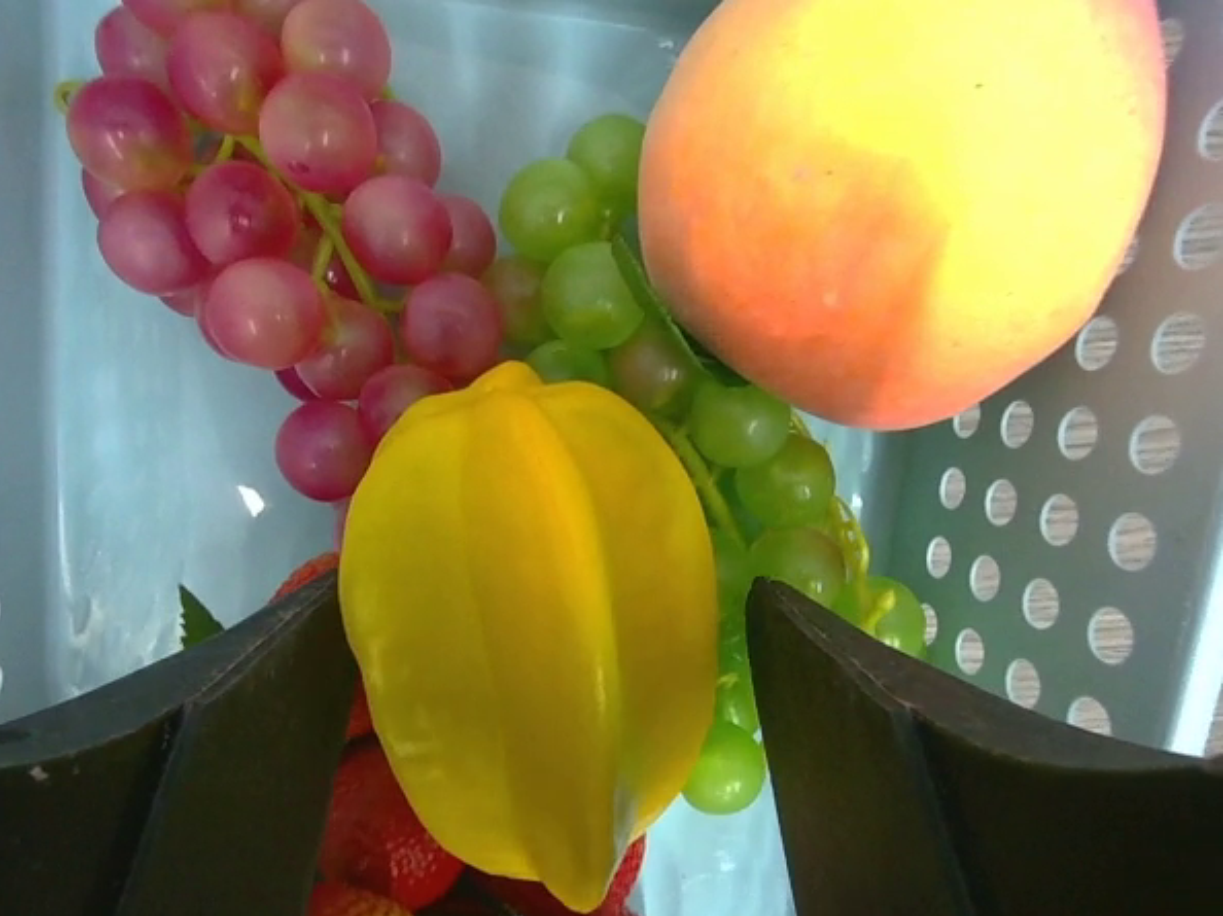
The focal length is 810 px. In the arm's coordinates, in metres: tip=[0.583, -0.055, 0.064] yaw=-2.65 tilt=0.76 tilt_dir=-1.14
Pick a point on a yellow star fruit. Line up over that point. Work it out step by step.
Yellow star fruit: at (513, 517)
Spot straight below the gripper: (552, 589)
Gap right in the image ≈ -0.008 m
Gap up in the image ≈ 0.021 m
Image right, in the arm's axes = (cos(yaw), sin(yaw)) = (cos(-2.65), sin(-2.65)) = (-0.882, -0.472)
Image up, in the arm's axes = (-sin(yaw), cos(yaw)) = (0.472, -0.882)
Move = gap right × image right + gap up × image up = -0.008 × (-0.882, -0.472) + 0.021 × (0.472, -0.882) = (0.017, -0.015) m
Goal = tip + move = (0.583, -0.055) + (0.017, -0.015) = (0.600, -0.070) m
Distance to move = √(0.017² + (-0.015)²) = 0.023 m
Already lined up (within 0.02 m)? 0.023 ≥ 0.02, so no
